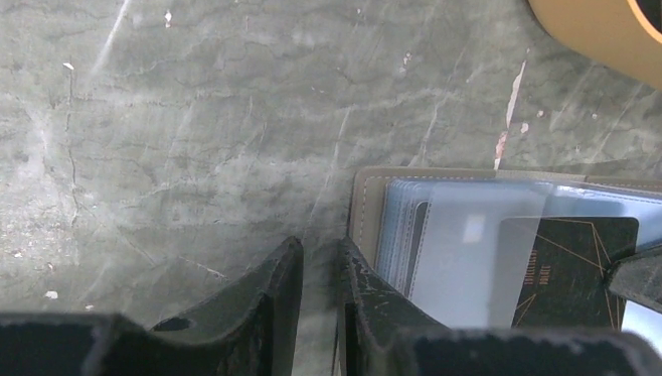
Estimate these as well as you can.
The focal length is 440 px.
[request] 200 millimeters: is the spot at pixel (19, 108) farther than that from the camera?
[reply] no
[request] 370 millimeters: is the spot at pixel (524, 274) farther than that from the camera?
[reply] no
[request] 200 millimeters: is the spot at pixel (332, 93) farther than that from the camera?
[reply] no
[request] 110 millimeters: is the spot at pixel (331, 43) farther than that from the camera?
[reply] yes
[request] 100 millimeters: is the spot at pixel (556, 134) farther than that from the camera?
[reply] yes
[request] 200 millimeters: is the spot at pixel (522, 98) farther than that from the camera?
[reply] no
